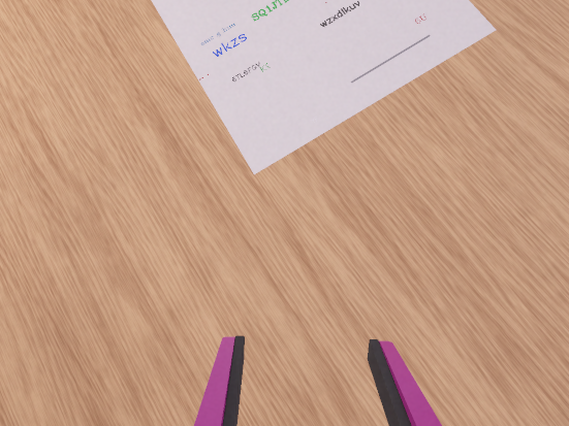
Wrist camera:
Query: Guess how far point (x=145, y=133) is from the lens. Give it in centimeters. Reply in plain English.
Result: The camera is separated from point (x=145, y=133) by 35.3 centimeters.
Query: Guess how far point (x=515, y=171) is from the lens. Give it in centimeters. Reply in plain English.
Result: The camera is separated from point (x=515, y=171) by 30.4 centimeters.
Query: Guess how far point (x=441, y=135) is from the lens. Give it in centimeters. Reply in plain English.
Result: The camera is separated from point (x=441, y=135) by 31.8 centimeters.
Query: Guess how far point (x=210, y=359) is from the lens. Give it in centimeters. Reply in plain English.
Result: The camera is separated from point (x=210, y=359) by 30.1 centimeters.
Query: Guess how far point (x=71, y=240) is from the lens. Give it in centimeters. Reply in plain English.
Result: The camera is separated from point (x=71, y=240) by 33.9 centimeters.
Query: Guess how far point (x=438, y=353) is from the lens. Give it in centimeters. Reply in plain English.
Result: The camera is separated from point (x=438, y=353) by 28.3 centimeters.
